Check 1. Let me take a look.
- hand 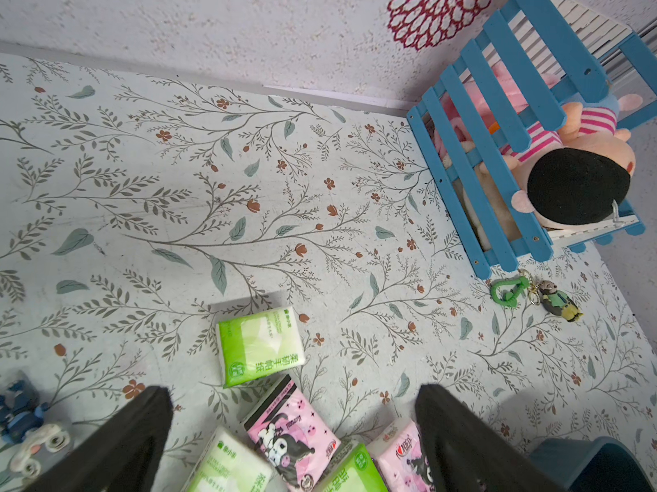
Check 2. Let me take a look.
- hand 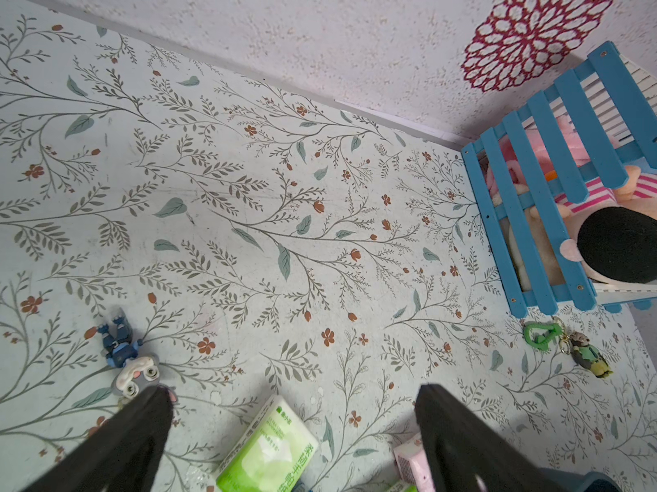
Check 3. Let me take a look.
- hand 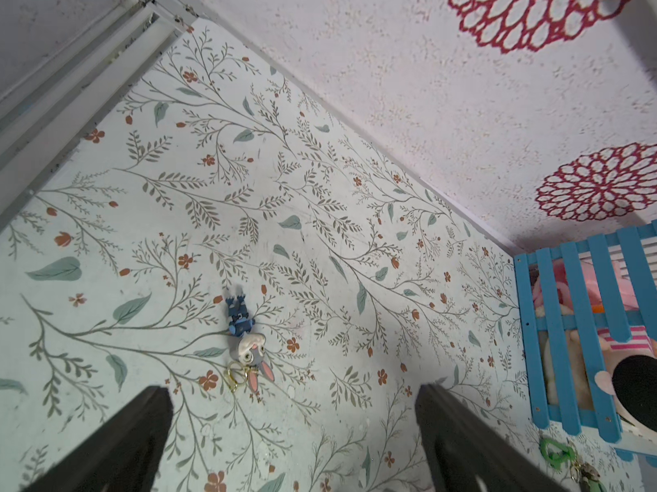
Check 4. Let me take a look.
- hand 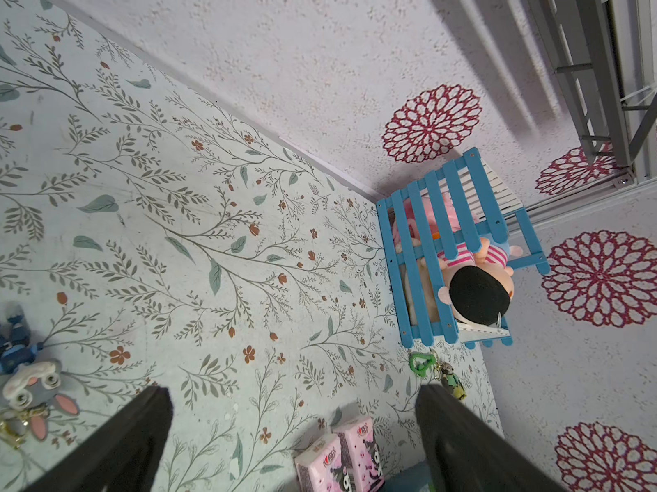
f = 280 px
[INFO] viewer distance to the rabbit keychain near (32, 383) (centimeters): 17
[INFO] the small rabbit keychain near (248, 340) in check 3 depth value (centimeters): 25
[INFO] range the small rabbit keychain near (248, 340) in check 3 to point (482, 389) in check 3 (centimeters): 39
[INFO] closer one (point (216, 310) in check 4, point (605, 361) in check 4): point (216, 310) in check 4
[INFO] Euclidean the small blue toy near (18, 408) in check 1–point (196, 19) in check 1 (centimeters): 41
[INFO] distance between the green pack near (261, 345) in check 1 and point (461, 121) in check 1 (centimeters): 43
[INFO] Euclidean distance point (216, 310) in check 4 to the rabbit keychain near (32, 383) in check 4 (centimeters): 15
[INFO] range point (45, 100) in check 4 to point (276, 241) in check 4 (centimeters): 28
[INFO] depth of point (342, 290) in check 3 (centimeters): 36
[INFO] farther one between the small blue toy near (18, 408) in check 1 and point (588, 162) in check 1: point (588, 162) in check 1
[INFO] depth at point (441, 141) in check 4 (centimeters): 58
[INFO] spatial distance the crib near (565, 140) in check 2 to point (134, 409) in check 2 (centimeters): 58
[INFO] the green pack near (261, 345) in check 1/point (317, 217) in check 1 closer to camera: green pack near (261, 345) in check 1
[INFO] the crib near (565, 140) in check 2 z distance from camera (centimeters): 45
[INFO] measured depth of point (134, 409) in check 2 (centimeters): 7
